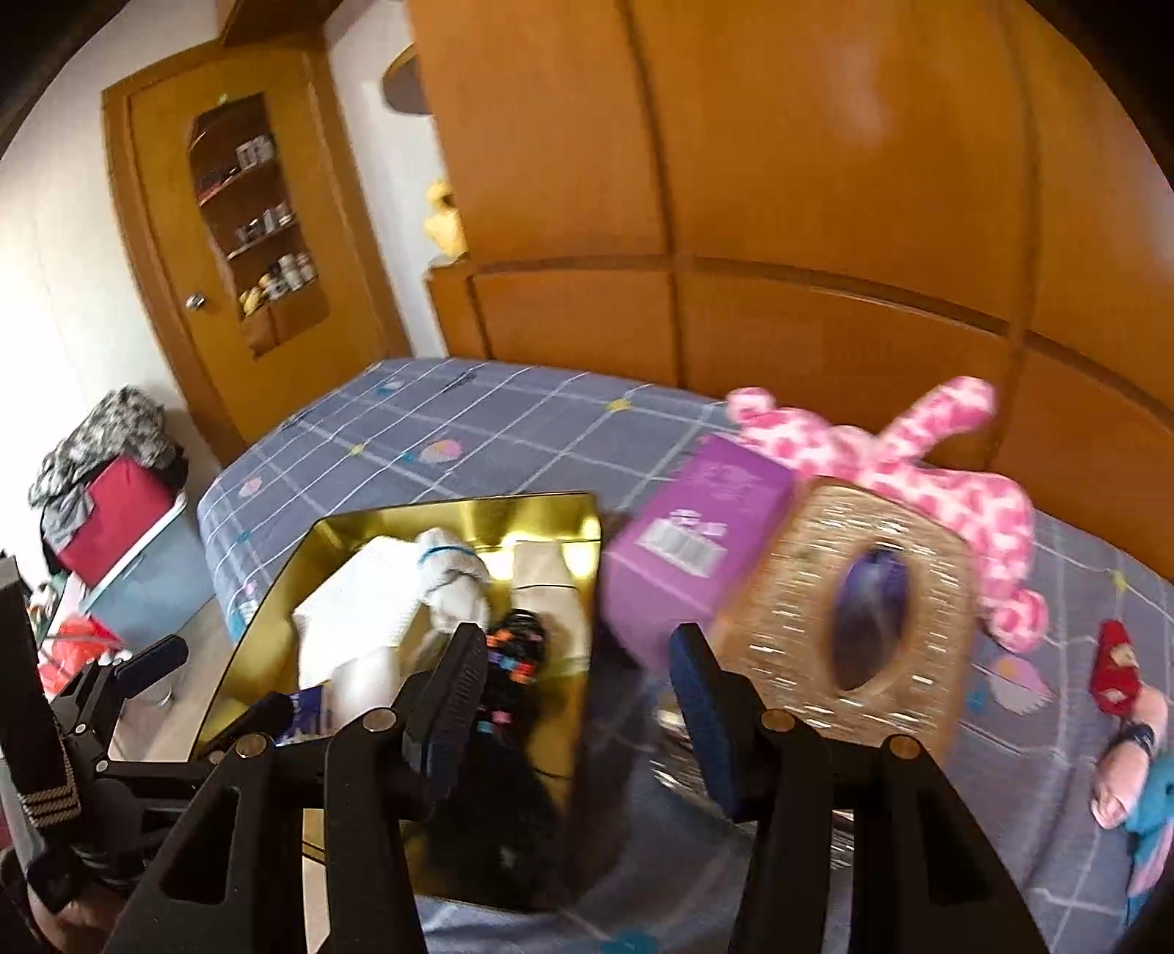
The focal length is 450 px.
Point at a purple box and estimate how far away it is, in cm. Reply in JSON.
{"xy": [695, 541], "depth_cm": 20.6}
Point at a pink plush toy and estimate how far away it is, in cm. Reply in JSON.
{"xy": [792, 442], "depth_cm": 25.5}
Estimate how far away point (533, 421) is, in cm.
51.7
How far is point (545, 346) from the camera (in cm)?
65.4
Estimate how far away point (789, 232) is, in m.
0.333
